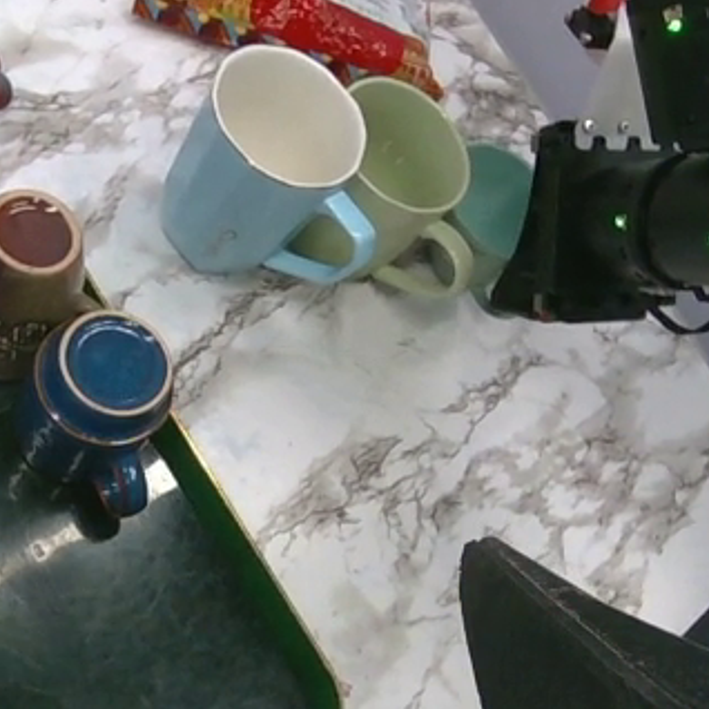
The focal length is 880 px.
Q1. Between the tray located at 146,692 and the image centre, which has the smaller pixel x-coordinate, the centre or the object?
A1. the object

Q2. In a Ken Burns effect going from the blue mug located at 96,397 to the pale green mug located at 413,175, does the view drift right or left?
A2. right

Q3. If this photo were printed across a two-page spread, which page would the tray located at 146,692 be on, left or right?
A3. left

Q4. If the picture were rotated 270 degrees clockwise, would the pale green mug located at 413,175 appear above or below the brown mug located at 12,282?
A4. above

